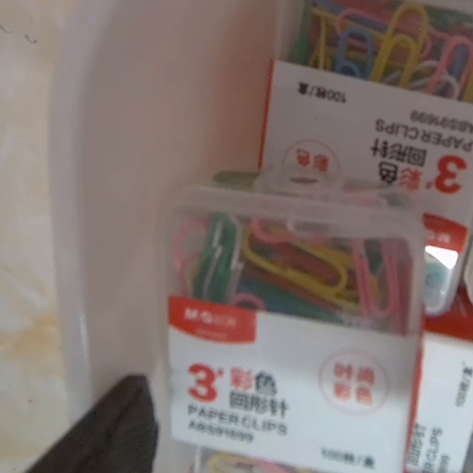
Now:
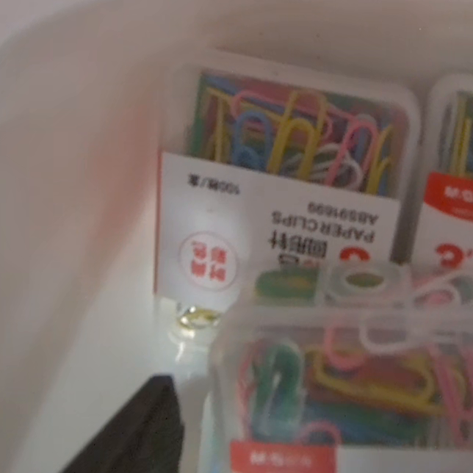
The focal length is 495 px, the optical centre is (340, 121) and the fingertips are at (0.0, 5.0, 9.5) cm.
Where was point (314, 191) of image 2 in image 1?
[418, 99]
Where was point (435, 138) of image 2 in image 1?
out of view
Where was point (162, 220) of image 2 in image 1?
[269, 128]
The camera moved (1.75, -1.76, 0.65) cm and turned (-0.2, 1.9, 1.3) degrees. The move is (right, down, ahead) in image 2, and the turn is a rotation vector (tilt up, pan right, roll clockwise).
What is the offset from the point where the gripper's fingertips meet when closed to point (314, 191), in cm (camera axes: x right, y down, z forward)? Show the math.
Match in image 1: (418, 99)
Lens distortion: small
Without the rotation = (418, 99) rotated by (0.2, -1.9, -1.3) degrees = (401, 96)
Disparity in y = 96 - 191 = -95 px
Pixels from centre = 96 - 121 = -25 px
Depth = (focal length * move down - pixels from centre * move ahead) / disparity = (495 * (-1.76) - (-25) * 0.65) / (-95) = (-871.2 - (-16.25)) / (-95) = -854.95 / (-95) = 9.0 cm
Right of the camera = (x - centre x) * depth / focal length = (314 - 340) * 9.0 / 495 = -0.5 cm
Down from the camera = (y - centre y) * depth / focal length = (191 - 121) * 9.0 / 495 = 1.3 cm
From the fingertips = (right, down, depth) - fingertips = (-0.5, 1.3, 9.0) - (0.0, 5.0, 9.5) = (-0.5, -3.7, -0.5) cm
Would the fingertips close on that exact spot? no
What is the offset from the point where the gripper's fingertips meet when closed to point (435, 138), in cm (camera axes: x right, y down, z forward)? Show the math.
Match in image 1: out of view, so can't triangulate
Estimated depth ≈ 9.8 cm
Right of the camera = (x - centre x) * depth / focal length = (435 - 340) * 9.8 / 495 = 1.9 cm
Down from the camera = (y - centre y) * depth / focal length = (138 - 121) * 9.8 / 495 = 0.3 cm
From the fingertips = (right, down, depth) - fingertips = (1.9, 0.3, 9.8) - (0.0, 5.0, 9.5) = (1.9, -4.7, 0.3) cm
Would the fingertips close on that exact spot? no
